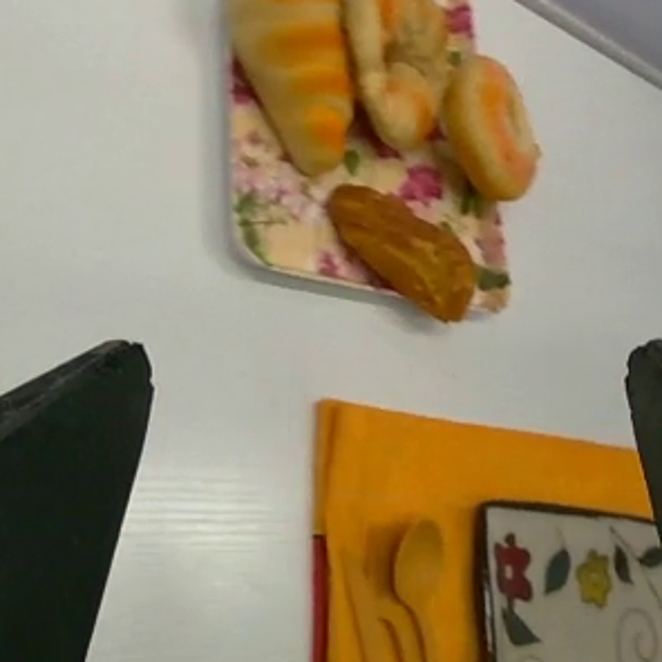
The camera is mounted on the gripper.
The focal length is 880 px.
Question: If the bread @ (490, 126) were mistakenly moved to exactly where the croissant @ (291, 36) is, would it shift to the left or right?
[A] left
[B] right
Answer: [A] left

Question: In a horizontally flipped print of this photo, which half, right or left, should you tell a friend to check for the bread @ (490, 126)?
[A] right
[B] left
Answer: [B] left

